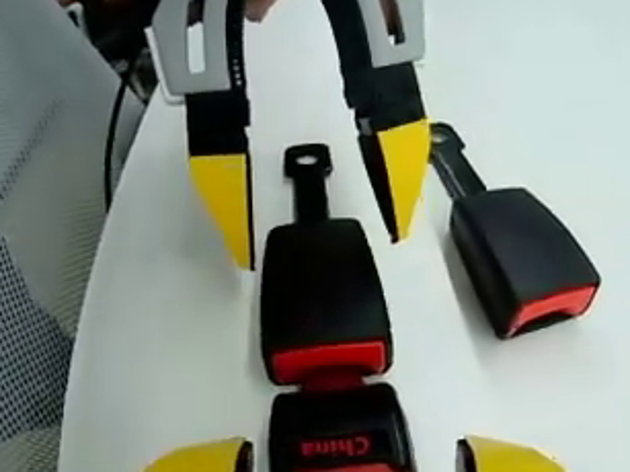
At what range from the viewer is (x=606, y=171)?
10.46 inches

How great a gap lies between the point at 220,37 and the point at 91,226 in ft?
0.603

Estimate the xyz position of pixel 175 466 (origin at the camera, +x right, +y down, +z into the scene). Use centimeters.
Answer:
(-3.3, 5.3, 8.7)

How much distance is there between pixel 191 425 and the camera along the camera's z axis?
0.169 meters

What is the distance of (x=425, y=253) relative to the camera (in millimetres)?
224

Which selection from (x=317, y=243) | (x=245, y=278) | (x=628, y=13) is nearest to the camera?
(x=317, y=243)

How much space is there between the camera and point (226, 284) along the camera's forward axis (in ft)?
0.718

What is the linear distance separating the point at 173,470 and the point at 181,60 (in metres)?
0.128

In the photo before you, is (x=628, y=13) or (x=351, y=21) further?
(x=628, y=13)

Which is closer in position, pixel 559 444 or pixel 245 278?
pixel 559 444

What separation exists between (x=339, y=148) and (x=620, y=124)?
25.5cm

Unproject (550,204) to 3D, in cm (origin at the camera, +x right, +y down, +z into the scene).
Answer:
(14.8, -2.2, 24.5)

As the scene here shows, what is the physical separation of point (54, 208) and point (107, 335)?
98 millimetres

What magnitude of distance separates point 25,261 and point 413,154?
0.214m

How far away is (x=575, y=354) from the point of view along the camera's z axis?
0.176 m

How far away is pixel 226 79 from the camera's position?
0.143 m

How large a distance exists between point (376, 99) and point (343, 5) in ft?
0.128

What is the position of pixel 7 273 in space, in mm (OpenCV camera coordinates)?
(-169, 18, 195)

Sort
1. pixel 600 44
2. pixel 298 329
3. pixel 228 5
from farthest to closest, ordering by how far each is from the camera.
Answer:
pixel 600 44 > pixel 298 329 > pixel 228 5

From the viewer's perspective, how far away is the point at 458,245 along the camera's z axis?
0.211 m

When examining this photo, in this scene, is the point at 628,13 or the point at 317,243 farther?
the point at 628,13

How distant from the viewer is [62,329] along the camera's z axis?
21.8 cm

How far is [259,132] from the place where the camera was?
0.308m
